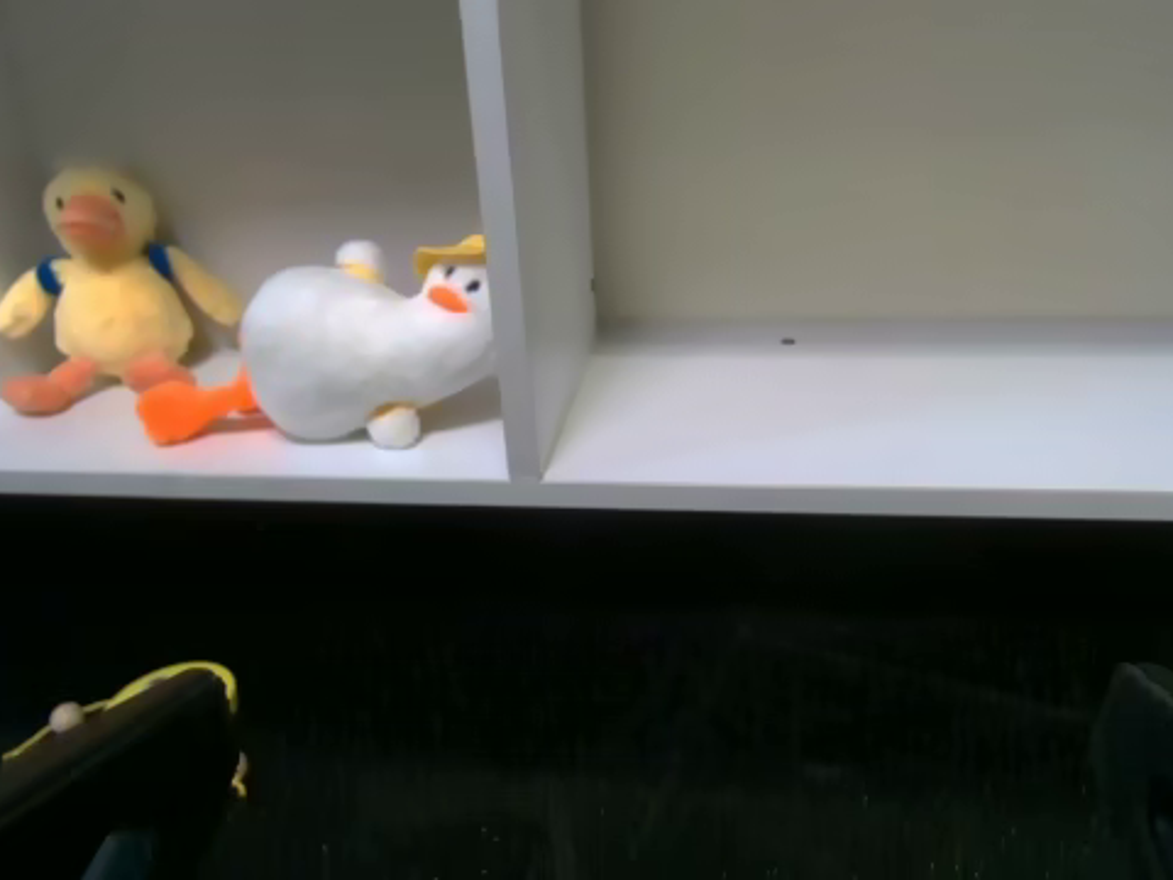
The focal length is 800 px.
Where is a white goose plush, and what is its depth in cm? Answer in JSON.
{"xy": [360, 353], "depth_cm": 33.1}
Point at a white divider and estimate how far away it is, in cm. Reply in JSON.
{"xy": [529, 289], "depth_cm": 30.0}
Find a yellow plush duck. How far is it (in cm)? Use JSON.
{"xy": [120, 319], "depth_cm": 41.5}
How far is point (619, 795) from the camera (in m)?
0.295
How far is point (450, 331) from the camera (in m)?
0.333
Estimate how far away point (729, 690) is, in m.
0.337
